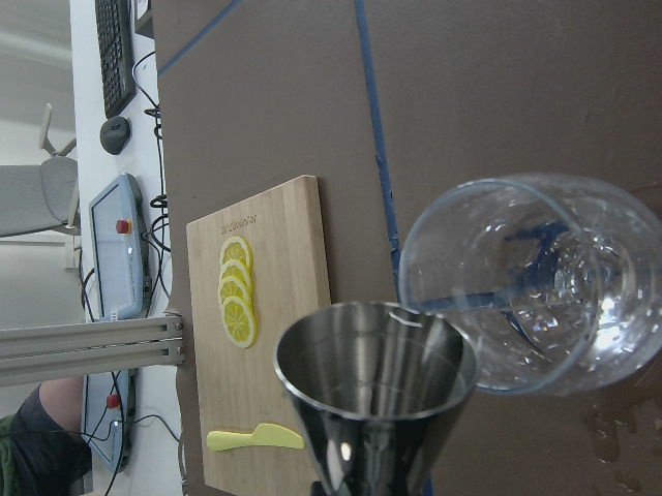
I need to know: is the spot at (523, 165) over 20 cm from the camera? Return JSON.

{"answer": true}

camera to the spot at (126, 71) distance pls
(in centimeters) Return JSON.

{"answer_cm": 103.7}

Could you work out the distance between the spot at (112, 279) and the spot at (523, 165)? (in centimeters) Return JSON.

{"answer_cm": 94.2}

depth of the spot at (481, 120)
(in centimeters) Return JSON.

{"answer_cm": 35.6}

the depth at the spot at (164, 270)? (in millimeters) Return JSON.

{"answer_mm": 921}

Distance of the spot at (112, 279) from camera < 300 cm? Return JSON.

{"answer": true}

